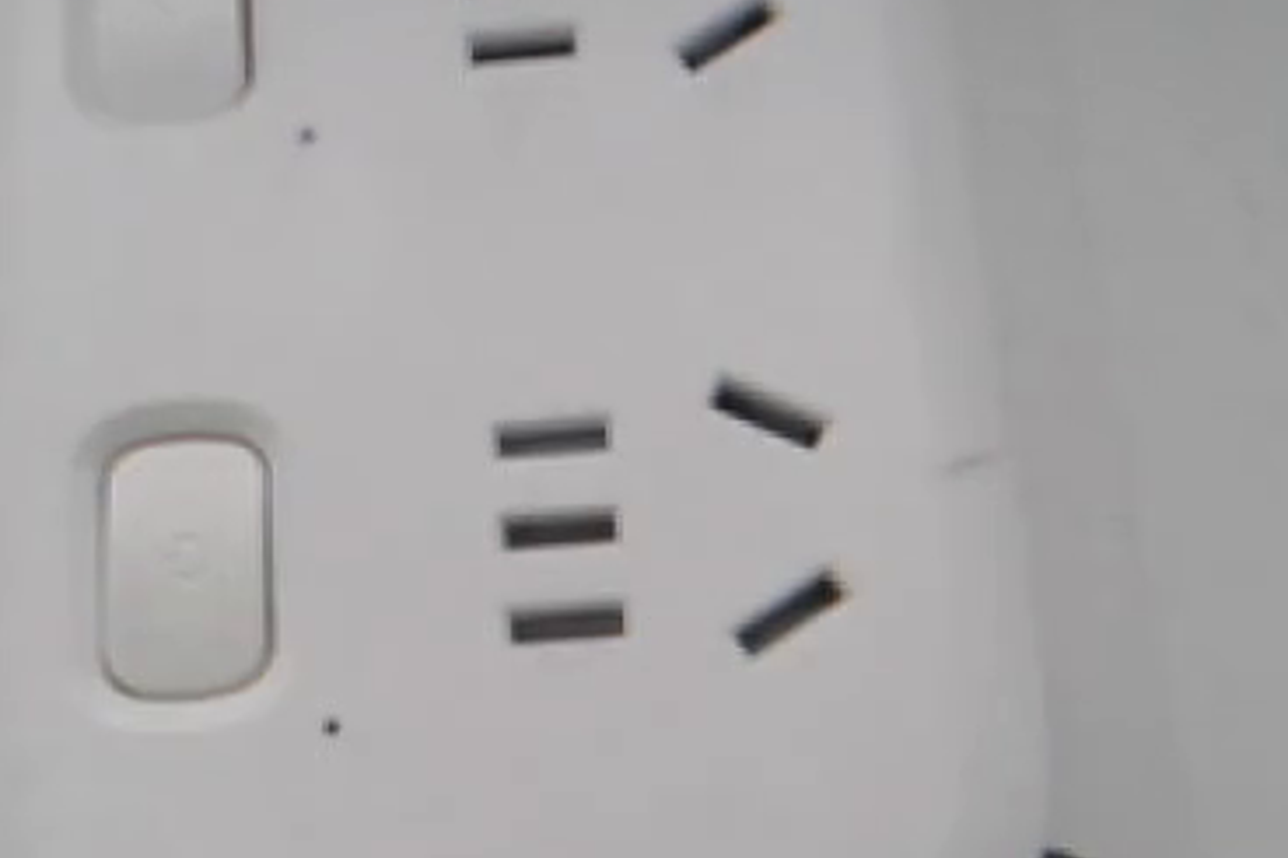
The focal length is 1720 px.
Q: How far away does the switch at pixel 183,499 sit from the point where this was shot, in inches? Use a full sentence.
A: The depth of the switch at pixel 183,499 is 4.1 in.
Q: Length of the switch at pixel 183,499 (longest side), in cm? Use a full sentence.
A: A ruler laid along the switch at pixel 183,499 would read about 1.6 cm.
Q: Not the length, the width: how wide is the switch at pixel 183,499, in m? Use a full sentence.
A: In reality, the switch at pixel 183,499 is 0.010 m wide.
